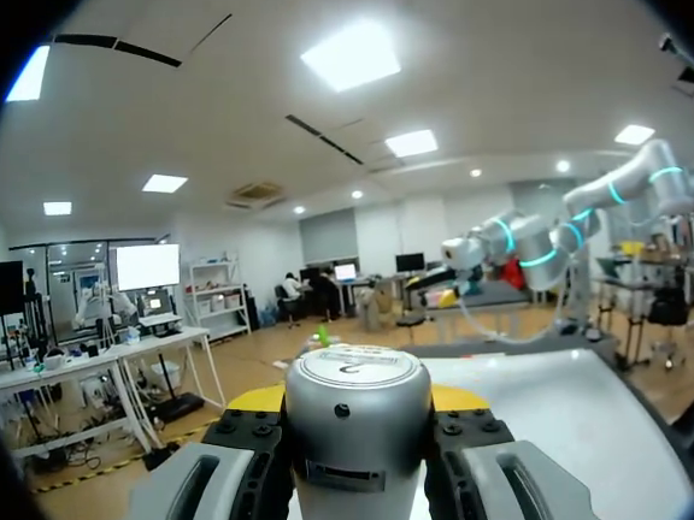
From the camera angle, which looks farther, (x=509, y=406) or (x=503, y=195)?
(x=503, y=195)

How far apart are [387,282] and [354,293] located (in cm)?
97.8

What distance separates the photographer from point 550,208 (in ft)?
12.83

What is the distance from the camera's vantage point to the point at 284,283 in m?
5.89

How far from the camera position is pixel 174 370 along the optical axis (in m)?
2.11

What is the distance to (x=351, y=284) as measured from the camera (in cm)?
547.6

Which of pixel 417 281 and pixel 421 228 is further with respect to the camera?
pixel 421 228

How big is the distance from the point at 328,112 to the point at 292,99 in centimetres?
44.4

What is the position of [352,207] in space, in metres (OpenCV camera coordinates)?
(0.117, -1.207, 5.797)

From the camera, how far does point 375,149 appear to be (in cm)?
327.2

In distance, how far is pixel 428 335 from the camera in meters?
3.26

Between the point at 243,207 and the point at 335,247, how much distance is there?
90.46 inches

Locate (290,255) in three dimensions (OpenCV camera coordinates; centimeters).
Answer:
(-142.5, -11.5, 640.1)

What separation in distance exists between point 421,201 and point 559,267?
501.2 centimetres

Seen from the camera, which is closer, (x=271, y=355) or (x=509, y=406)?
(x=509, y=406)

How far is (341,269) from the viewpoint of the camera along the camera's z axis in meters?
5.89

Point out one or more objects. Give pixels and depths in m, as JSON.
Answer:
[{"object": "probe", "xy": [358, 448], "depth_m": 0.066}]

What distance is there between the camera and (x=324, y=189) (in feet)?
15.21
